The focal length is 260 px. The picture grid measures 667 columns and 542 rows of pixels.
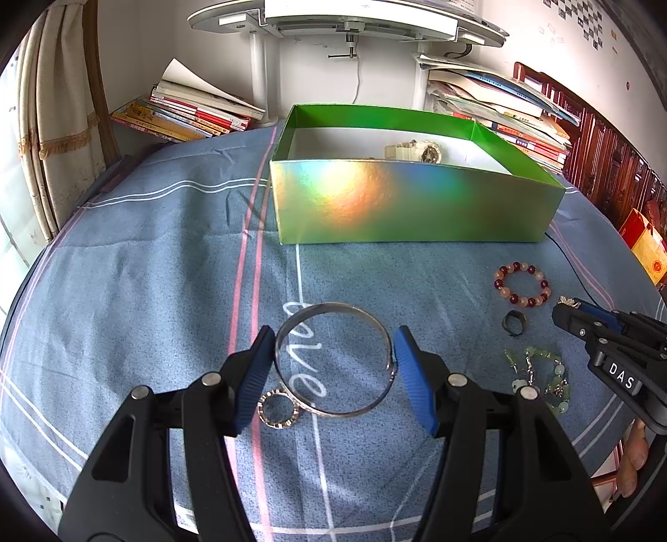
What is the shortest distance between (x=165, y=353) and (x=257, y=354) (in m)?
0.092

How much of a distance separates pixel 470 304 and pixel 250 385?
0.514 feet

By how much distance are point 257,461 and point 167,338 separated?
0.098 metres

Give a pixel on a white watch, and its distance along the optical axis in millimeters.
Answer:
[421,150], 284 millimeters

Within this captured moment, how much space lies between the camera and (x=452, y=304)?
0.168 meters

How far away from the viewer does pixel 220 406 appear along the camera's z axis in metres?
0.065

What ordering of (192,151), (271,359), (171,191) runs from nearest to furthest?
1. (271,359)
2. (171,191)
3. (192,151)

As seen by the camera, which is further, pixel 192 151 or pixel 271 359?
pixel 192 151

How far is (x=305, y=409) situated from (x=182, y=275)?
0.138 m

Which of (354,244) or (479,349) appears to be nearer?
(479,349)

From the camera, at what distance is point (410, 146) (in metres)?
0.314

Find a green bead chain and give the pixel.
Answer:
(542,375)

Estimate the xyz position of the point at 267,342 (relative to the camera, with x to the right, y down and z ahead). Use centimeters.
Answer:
(-2.9, 3.4, 10.6)

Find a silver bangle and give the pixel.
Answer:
[329,309]

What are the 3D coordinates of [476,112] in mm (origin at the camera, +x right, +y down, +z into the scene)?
(243, -257, 328)

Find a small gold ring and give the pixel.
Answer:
(278, 411)

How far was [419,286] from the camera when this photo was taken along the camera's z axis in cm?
18.0

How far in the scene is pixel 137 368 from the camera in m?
0.123

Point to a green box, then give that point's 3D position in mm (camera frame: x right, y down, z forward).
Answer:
(417, 204), at (63, -45, 181)

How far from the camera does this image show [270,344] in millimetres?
112

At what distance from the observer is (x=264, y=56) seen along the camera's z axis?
14.65 inches

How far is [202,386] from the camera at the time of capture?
6.8 centimetres
